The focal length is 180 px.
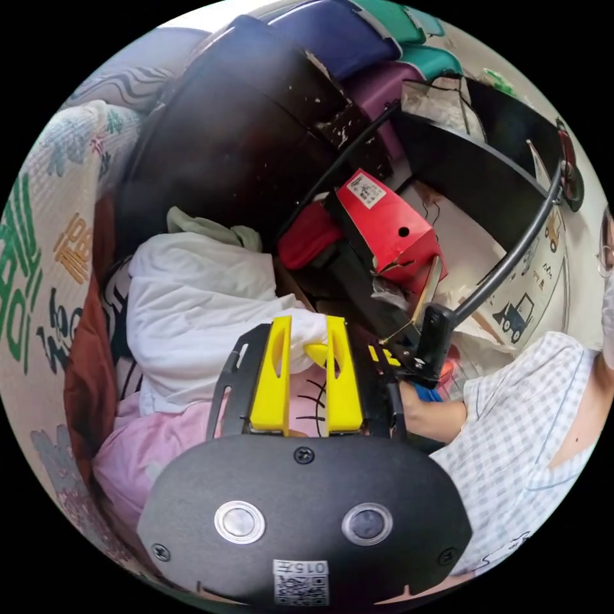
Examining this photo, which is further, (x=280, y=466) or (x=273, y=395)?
(x=273, y=395)

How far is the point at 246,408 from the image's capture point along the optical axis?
0.206 ft

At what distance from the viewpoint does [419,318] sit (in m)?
0.374

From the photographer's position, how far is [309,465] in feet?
0.133

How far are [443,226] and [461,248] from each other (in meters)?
0.130

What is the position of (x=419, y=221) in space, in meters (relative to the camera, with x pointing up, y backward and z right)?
(0.169, -0.289, 0.219)

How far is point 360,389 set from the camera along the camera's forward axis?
0.232ft

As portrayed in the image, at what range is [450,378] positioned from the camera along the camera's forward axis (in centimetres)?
46.8

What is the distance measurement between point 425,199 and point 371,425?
101.1cm

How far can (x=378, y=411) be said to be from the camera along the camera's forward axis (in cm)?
6.2

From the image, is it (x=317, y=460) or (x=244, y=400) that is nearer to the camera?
(x=317, y=460)

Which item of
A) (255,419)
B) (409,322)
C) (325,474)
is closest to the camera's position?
(325,474)

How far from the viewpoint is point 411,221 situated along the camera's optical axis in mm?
300

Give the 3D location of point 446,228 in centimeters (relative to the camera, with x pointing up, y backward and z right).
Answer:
(36.2, -62.6, 63.0)

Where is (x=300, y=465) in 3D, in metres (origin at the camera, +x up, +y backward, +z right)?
(-0.046, -0.041, -0.002)

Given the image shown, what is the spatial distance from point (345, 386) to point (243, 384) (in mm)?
45

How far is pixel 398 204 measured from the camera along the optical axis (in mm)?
317

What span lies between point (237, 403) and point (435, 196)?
1032 millimetres

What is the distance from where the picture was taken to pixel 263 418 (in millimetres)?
60

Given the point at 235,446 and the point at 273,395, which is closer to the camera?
the point at 235,446

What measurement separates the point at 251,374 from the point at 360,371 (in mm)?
50

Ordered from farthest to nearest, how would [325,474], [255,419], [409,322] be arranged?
[409,322], [255,419], [325,474]
